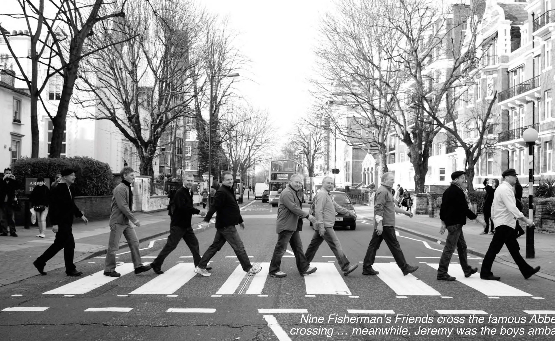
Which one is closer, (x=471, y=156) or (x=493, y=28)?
(x=471, y=156)

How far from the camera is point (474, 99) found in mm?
39188

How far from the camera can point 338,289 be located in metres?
7.49

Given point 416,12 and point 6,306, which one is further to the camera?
point 416,12

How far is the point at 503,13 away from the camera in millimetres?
35906

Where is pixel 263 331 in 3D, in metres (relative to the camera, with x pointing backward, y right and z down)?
(-5.18, -0.15, 1.65)

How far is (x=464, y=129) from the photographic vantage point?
41.2m

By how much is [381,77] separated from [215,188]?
44.2 feet

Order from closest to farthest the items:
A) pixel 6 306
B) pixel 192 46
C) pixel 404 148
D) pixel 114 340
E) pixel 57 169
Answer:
pixel 114 340 → pixel 6 306 → pixel 57 169 → pixel 192 46 → pixel 404 148

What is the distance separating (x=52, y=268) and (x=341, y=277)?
542cm

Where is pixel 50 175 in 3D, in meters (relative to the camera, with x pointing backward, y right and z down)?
(-18.83, -8.42, 0.20)

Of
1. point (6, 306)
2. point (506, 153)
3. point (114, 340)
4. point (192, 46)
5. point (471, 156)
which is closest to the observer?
point (114, 340)

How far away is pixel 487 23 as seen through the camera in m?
37.2

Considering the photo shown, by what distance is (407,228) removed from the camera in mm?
19734

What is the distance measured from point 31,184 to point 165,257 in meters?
9.97

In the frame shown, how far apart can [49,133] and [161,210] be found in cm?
1514

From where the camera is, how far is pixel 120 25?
2523 cm

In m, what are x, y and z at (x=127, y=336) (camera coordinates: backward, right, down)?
(-5.01, -1.49, 1.65)

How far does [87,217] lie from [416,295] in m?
17.3

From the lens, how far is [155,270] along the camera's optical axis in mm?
8867

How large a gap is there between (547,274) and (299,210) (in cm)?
457

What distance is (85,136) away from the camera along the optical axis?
143ft
